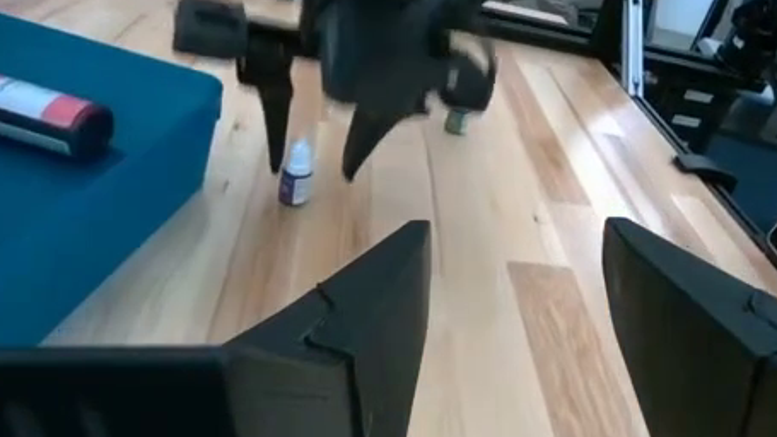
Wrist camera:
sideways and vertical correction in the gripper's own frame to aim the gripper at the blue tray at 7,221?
Shift 25.2 centimeters left and 7.6 centimeters down.
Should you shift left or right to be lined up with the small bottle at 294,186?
The answer is left.
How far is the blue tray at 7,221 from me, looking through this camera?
The blue tray sits about 28.4 centimeters away.
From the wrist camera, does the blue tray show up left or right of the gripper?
The answer is left.
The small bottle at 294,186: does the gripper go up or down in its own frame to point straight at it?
You'd move down.
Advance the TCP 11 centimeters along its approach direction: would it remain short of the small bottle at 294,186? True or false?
True.
